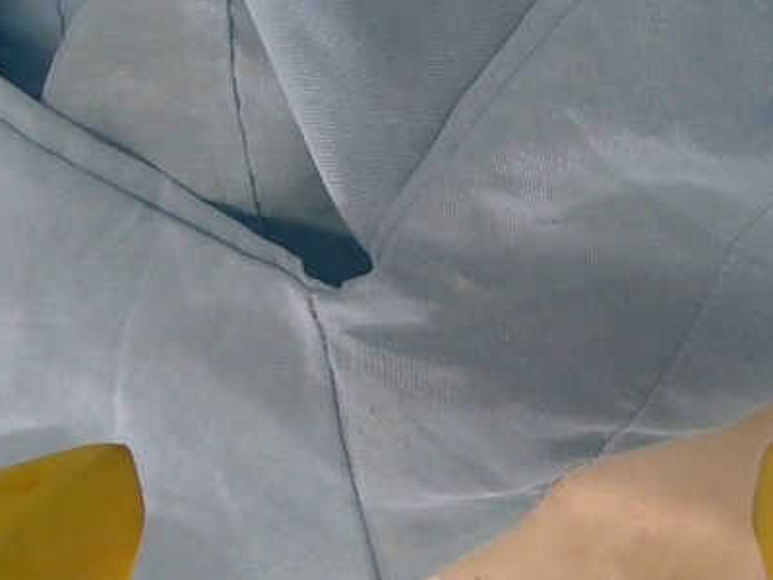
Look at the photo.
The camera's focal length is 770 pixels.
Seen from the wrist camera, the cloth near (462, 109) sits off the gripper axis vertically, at 1.2 centimetres up.
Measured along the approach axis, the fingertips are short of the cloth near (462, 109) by 10.2 centimetres.
